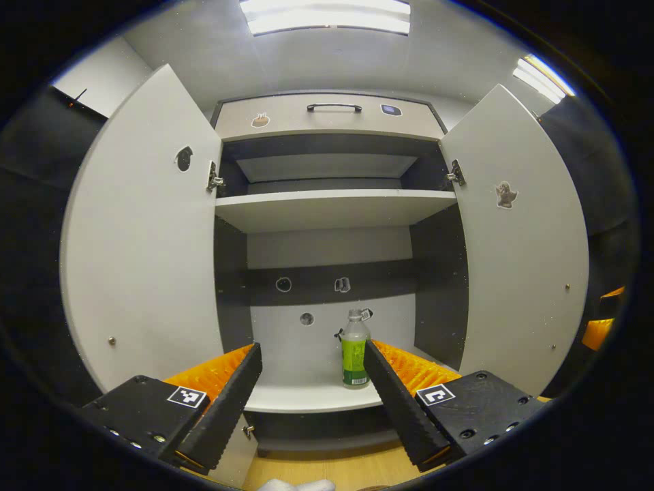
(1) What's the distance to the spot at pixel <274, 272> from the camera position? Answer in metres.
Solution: 0.552 m
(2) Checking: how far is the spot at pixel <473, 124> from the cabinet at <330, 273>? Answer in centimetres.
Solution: 51.4 cm
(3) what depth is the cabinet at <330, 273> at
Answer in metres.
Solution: 0.570 m
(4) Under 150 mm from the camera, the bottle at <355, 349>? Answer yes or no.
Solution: no
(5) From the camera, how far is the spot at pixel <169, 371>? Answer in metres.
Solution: 0.143 m
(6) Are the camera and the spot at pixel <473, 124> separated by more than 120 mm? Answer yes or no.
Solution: yes
